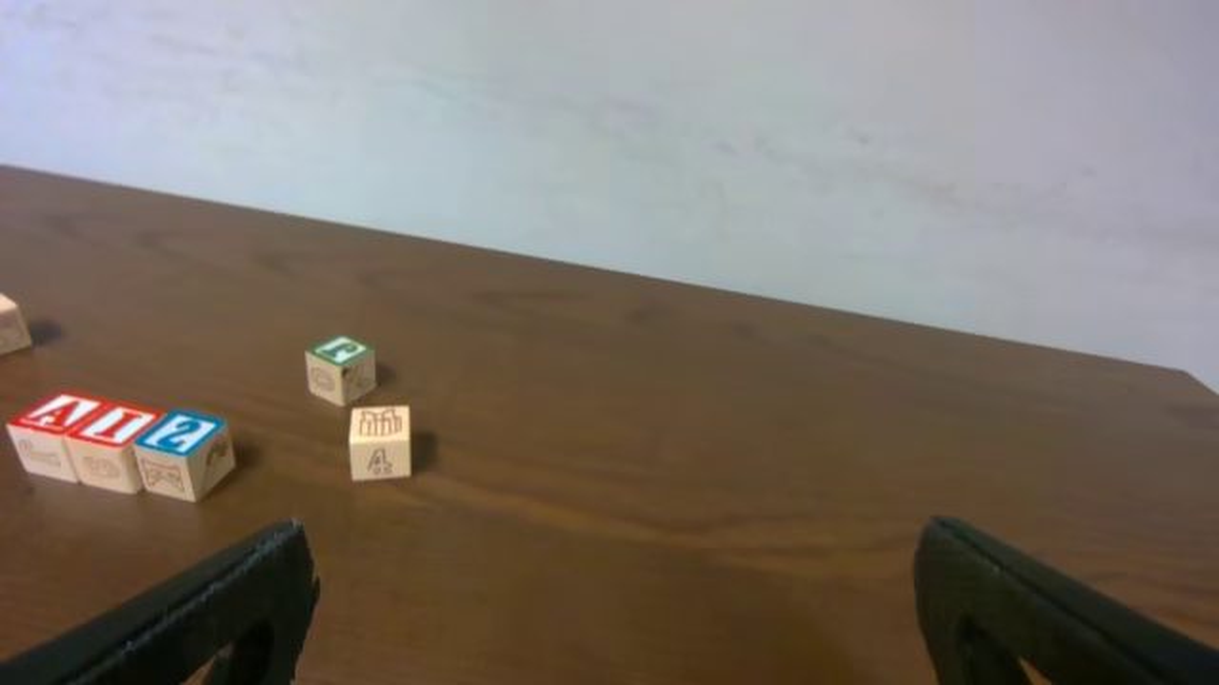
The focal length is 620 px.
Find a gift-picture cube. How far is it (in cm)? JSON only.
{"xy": [183, 448], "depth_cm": 29.2}
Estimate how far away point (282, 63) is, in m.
0.593
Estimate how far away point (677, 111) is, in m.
0.575
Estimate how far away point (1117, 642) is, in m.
0.059
